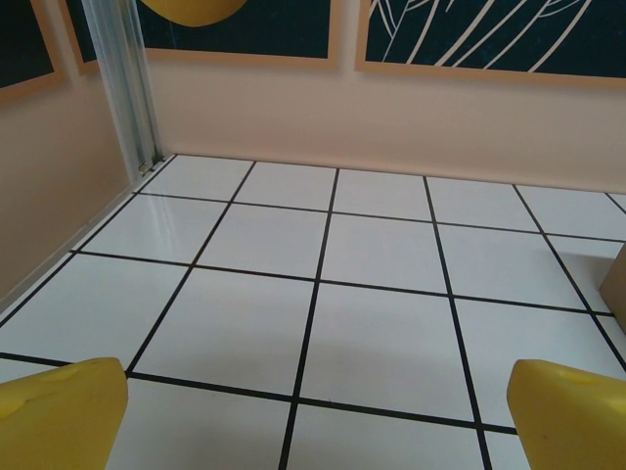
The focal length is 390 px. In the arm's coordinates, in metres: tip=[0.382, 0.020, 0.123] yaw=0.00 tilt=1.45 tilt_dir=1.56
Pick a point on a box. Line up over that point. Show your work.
Box: at (616, 289)
Spot straight below the gripper: below the image
Error right in the image ≈ 0.222 m
Error up in the image ≈ 0.152 m
Image right, in the arm's axes = (cos(yaw), sin(yaw)) = (cos(0.00), sin(0.00)) = (1.000, 0.000)
Image up, in the arm's axes = (-sin(yaw), cos(yaw)) = (0.000, 1.000)
Move = error right · image right + error up · image up = 0.222 · (1.000, 0.000) + 0.152 · (0.000, 1.000) = (0.222, 0.152) m
Goal = tip + move = (0.382, 0.020) + (0.222, 0.152) = (0.604, 0.172) m
Length of the move = √(0.222² + 0.152²) = 0.269 m
Already lined up (within 0.02 m)? 0.269 ≥ 0.02, so no
